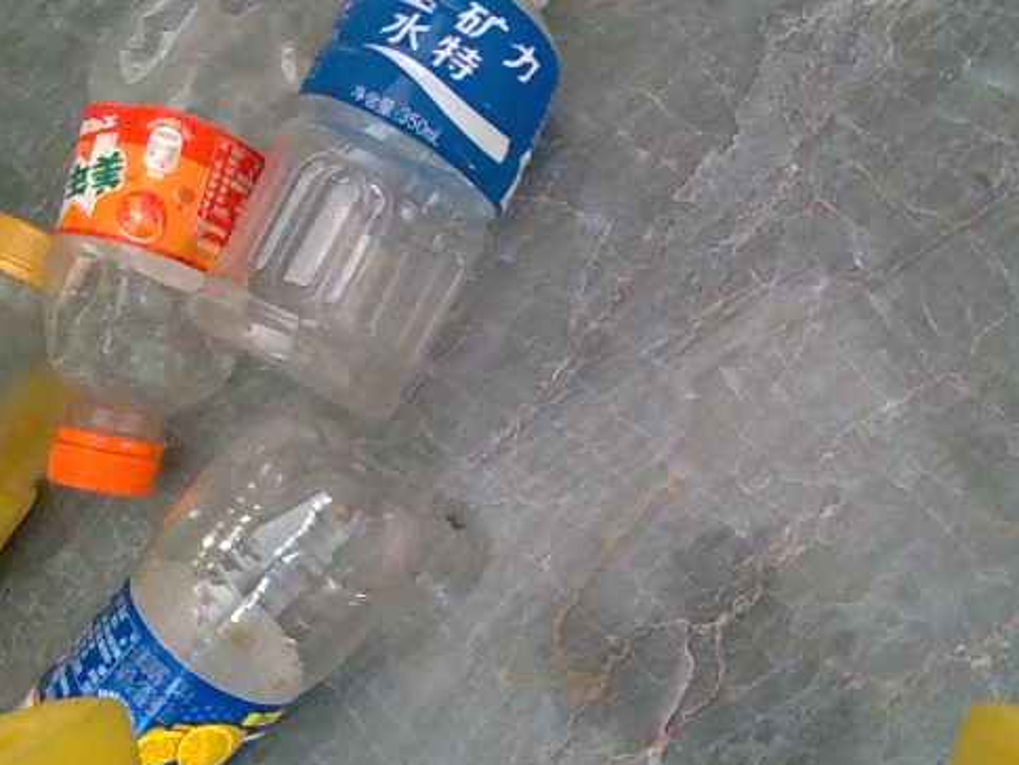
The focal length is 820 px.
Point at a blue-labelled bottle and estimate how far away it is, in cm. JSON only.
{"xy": [404, 152], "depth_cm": 21.8}
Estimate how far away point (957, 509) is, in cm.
22.5
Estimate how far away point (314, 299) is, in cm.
21.4
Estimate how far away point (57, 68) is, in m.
0.319
